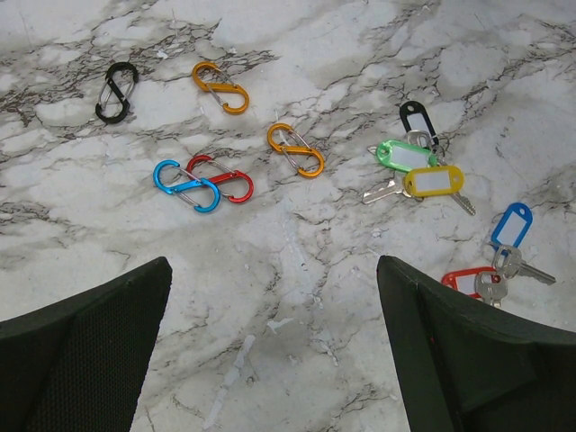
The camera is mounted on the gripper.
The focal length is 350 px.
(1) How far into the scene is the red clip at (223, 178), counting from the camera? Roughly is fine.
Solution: 25 cm or so.
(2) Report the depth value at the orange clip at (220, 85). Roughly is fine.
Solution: I'd say 27 cm.
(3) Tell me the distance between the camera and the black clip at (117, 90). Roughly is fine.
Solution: It's roughly 26 cm from the lens.
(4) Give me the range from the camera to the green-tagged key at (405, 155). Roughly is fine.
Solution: The depth is 28 cm.
